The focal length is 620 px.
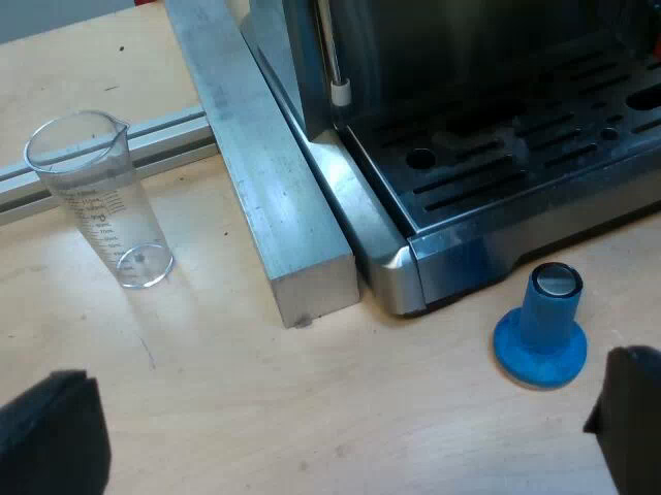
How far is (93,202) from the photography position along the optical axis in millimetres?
365

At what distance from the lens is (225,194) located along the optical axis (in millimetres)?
481

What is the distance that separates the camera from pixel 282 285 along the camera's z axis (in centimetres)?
36.3

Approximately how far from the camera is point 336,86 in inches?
15.60

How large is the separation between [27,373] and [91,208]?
0.120 meters

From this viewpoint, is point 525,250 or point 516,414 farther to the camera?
point 525,250

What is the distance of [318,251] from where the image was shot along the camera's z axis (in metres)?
0.367

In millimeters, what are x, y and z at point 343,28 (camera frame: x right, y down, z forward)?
(3, -143, 381)

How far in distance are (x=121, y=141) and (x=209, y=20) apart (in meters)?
0.234

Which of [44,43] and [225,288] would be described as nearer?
[225,288]

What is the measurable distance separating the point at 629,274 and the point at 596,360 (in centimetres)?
6.8

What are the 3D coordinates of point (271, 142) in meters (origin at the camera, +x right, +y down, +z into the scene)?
(-0.047, -0.084, 0.434)

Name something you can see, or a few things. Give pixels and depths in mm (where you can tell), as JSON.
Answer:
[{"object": "metal bar", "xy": [263, 175], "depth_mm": 414}, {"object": "blue tamper", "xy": [542, 330], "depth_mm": 326}, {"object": "coffee machine", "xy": [496, 175], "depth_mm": 381}, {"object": "measuring glass", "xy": [98, 201]}]

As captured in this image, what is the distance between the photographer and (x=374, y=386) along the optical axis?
1.198ft

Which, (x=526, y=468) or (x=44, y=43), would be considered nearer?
(x=526, y=468)

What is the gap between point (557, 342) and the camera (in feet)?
1.101

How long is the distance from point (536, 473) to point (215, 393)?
0.185m

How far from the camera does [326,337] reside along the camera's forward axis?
389mm
